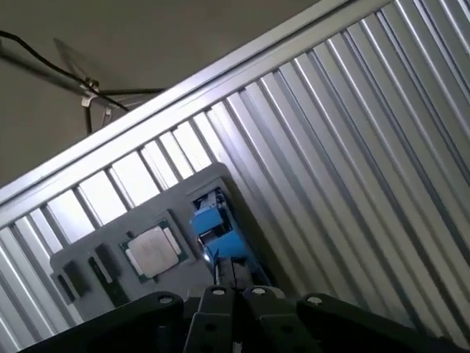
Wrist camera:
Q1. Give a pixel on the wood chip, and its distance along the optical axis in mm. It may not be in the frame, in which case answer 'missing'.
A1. missing

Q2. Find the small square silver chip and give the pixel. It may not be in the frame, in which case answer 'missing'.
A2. 153,245

